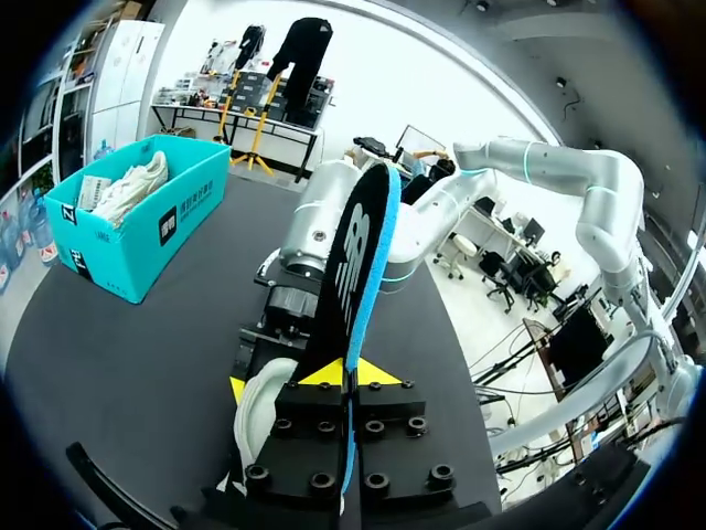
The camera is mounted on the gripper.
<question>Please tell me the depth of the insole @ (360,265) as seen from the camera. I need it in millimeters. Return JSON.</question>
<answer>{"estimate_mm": 106}</answer>
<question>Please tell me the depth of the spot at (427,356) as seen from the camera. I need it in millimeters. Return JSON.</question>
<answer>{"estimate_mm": 454}</answer>
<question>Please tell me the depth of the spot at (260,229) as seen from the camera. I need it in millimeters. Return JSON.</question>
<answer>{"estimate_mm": 539}</answer>
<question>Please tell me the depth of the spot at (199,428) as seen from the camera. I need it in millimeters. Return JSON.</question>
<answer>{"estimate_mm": 193}</answer>
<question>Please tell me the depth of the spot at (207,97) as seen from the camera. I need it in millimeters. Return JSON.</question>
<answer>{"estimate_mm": 1776}</answer>
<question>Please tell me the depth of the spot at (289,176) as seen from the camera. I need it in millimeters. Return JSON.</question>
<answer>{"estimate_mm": 2843}</answer>
